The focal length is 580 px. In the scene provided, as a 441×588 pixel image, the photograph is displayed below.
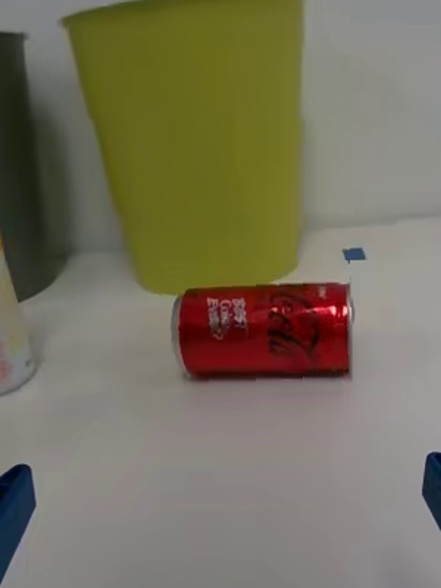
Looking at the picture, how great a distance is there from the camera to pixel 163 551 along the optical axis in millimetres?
231

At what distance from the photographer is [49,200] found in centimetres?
64.9

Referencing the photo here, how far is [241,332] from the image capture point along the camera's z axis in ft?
1.082

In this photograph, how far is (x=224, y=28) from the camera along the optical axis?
408 mm

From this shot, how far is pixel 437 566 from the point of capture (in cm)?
20.8

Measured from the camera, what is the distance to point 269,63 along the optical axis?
0.437 metres

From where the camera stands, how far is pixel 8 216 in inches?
20.14

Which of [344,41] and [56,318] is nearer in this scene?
[56,318]

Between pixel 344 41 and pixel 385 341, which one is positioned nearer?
pixel 385 341

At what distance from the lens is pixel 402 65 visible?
587 mm

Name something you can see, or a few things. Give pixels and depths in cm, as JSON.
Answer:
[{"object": "light green bin", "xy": [196, 133], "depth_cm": 43.8}, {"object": "red can", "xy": [265, 328], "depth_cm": 32.6}]

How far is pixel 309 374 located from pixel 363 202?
13.55 inches

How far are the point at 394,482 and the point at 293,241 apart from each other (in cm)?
29.9

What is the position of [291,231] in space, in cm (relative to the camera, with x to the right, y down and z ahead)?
(6.4, -5.6, 51.8)

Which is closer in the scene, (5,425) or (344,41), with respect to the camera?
(5,425)

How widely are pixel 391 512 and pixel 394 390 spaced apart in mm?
96

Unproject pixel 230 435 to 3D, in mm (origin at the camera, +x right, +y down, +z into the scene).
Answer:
(5, 75, 301)

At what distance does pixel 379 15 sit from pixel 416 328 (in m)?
0.350
